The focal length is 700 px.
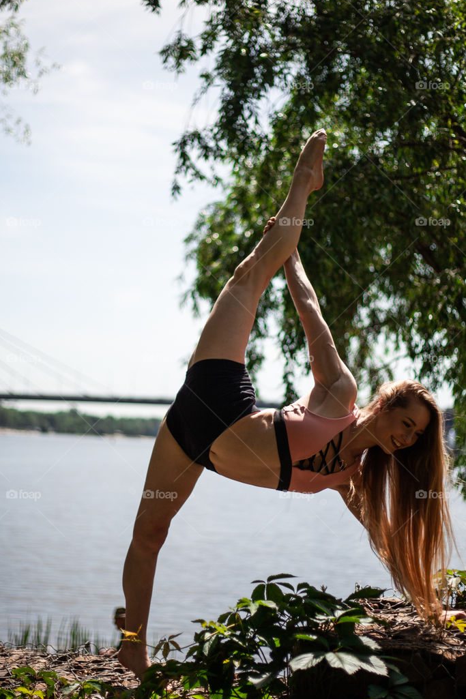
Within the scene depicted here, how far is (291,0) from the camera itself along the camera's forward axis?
4314 millimetres

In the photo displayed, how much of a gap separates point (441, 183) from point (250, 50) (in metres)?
1.48

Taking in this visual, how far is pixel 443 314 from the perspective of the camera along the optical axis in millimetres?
4407

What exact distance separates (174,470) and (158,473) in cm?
6

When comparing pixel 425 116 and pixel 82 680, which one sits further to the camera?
pixel 425 116

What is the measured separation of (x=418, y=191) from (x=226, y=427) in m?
2.81

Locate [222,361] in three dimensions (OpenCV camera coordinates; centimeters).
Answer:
(-3, 4, 230)

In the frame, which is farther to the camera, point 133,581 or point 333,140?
point 333,140

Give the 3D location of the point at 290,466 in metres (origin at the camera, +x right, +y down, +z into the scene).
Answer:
(0.19, 0.38, 2.30)

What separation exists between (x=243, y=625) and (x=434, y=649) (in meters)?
0.60

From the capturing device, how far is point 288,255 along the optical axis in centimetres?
244

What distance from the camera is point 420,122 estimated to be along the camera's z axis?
4133 millimetres

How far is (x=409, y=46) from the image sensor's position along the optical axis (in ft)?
14.0

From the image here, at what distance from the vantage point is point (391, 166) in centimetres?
448

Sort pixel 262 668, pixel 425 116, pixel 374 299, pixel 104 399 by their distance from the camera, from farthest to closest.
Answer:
pixel 104 399 → pixel 374 299 → pixel 425 116 → pixel 262 668

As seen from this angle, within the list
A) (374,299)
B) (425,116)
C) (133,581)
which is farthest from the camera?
(374,299)

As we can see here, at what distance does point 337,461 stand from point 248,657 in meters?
0.69

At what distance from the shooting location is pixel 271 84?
4.13m

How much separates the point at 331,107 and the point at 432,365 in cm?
182

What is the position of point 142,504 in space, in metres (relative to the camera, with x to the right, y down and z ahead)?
(-0.31, 0.53, 2.44)

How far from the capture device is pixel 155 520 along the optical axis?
243cm

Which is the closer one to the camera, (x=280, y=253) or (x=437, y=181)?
(x=280, y=253)

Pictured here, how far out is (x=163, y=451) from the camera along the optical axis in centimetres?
243
